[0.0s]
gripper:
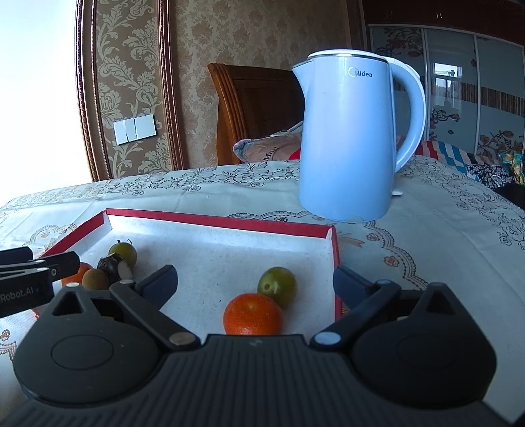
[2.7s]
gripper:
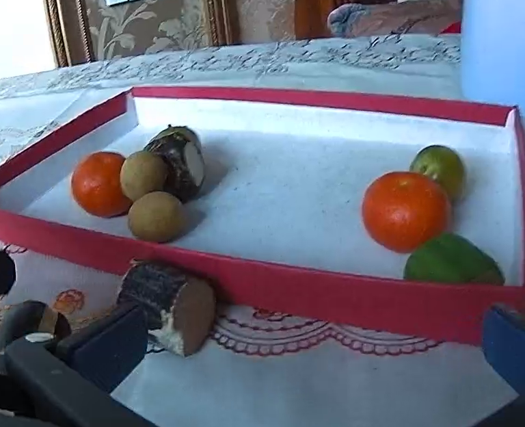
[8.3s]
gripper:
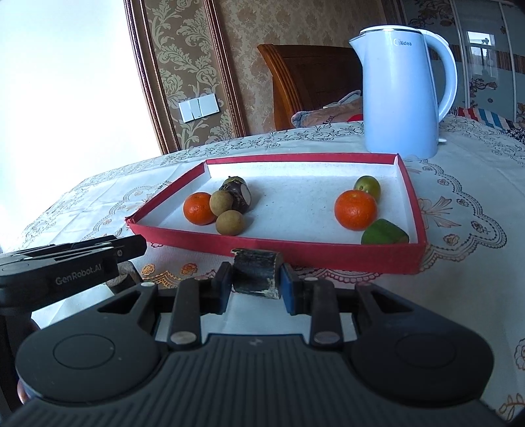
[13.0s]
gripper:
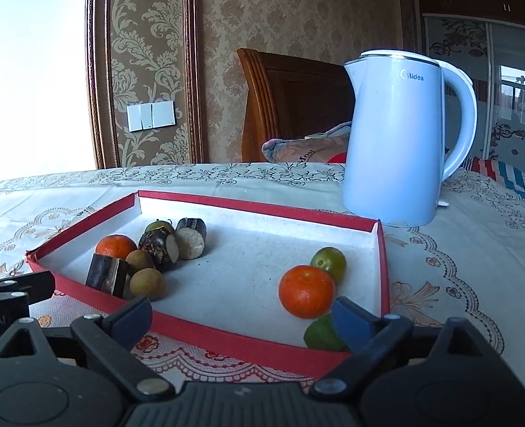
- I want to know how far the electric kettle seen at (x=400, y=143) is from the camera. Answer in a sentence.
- The z-distance from the camera to the electric kettle seen at (x=400, y=143) is 14.1 in.
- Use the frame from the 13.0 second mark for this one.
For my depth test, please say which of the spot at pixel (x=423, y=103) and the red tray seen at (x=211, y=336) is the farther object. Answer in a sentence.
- Depth comparison of the spot at pixel (x=423, y=103) and the red tray seen at (x=211, y=336): the farther is the spot at pixel (x=423, y=103).
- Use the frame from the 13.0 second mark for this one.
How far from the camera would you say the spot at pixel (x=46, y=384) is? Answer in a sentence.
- The camera is separated from the spot at pixel (x=46, y=384) by 1.7 in.
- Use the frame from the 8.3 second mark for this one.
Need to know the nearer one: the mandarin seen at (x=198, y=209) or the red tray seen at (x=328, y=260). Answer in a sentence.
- In the depth comparison of the mandarin seen at (x=198, y=209) and the red tray seen at (x=328, y=260), the closer one is the red tray.
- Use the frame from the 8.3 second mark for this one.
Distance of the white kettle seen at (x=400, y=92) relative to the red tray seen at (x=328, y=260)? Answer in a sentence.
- The direct distance between the red tray seen at (x=328, y=260) and the white kettle seen at (x=400, y=92) works out to 12.5 in.
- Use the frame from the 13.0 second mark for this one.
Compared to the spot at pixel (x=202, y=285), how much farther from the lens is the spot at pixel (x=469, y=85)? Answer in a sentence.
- The front-to-back separation from the spot at pixel (x=202, y=285) back to the spot at pixel (x=469, y=85) is 2.9 in.
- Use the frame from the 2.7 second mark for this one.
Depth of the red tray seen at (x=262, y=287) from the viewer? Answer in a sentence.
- Seen from the camera, the red tray seen at (x=262, y=287) lies at a depth of 8.5 in.
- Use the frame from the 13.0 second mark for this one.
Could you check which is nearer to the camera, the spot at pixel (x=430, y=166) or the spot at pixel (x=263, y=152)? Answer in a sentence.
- Between the spot at pixel (x=430, y=166) and the spot at pixel (x=263, y=152), the lens is nearest to the spot at pixel (x=430, y=166).
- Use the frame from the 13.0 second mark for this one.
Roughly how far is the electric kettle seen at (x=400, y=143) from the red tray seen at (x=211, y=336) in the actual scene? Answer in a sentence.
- In the real scene, the electric kettle seen at (x=400, y=143) and the red tray seen at (x=211, y=336) are separated by 12.8 in, point to point.
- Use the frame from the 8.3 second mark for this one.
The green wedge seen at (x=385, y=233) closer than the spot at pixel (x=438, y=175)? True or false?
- True.
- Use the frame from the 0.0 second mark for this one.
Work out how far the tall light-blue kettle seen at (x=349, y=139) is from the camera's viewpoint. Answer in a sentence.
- In camera coordinates, the tall light-blue kettle seen at (x=349, y=139) has a depth of 11.7 in.
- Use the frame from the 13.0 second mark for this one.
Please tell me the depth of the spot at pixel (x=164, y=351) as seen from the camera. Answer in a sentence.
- Measured from the camera, the spot at pixel (x=164, y=351) is 7.5 in away.
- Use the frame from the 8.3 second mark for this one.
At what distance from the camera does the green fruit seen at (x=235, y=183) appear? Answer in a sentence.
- From where the picture was taken, the green fruit seen at (x=235, y=183) is about 11.4 in away.
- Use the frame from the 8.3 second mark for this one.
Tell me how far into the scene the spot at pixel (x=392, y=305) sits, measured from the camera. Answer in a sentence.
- The estimated depth of the spot at pixel (x=392, y=305) from the camera is 2.8 in.
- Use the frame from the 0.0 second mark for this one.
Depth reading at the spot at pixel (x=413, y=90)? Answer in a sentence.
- The estimated depth of the spot at pixel (x=413, y=90) from the camera is 11.3 in.
